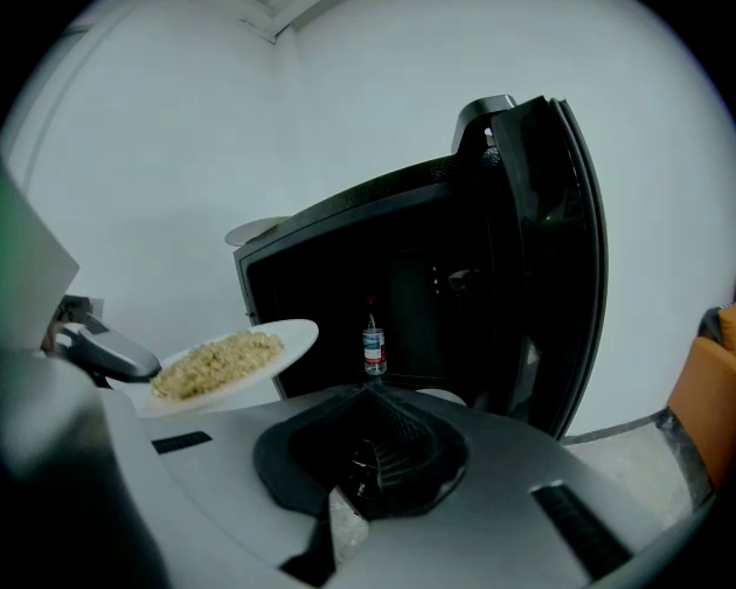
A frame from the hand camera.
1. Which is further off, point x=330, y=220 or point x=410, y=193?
point x=330, y=220
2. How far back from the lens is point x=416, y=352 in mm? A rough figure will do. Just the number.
459
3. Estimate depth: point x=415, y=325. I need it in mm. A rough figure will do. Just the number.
449
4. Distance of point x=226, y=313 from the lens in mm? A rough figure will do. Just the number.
456
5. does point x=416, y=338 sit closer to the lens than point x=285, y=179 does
Yes
